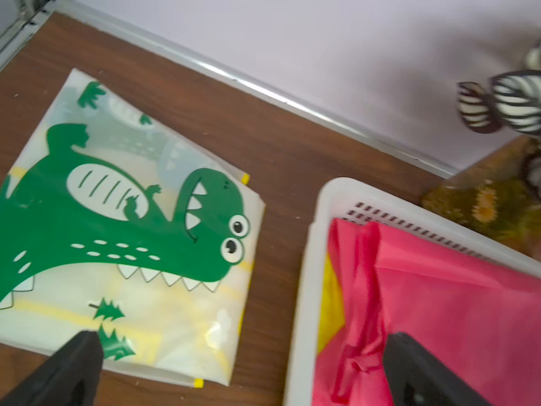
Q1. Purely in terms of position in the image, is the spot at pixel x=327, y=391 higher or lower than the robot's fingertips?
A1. lower

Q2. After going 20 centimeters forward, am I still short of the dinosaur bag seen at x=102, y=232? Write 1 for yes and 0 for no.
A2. 0

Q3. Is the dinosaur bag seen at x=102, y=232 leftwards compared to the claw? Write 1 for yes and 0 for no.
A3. 1

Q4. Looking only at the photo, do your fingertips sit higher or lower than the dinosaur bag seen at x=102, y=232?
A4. lower

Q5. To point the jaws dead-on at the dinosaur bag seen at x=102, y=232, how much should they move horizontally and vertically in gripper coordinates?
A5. left by 12.2 centimeters, then down by 6.2 centimeters

